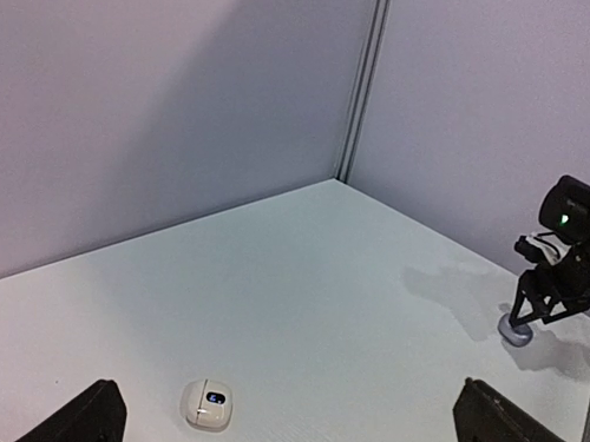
Need the closer of the spot at pixel [415, 13] and the spot at pixel [355, 183] to the camera.
A: the spot at pixel [415, 13] B: the spot at pixel [355, 183]
A
What's the depth of the spot at pixel [503, 285] in this frame?
A: 1.399m B: 0.686m
B
Estimate the camera's range to the spot at pixel [378, 388].
A: 0.444m B: 0.967m C: 0.094m D: 0.204m
A
What distance separates the spot at pixel [38, 244] from the camera?
A: 0.703m B: 0.343m C: 0.491m D: 1.007m
C
What distance separates the spot at pixel [584, 74] from the camera?
A: 2.110m B: 0.896m C: 0.584m D: 1.375m
C
Give me the range from the camera to the spot at pixel [467, 419].
A: 0.061m B: 0.041m C: 0.138m D: 0.092m
D
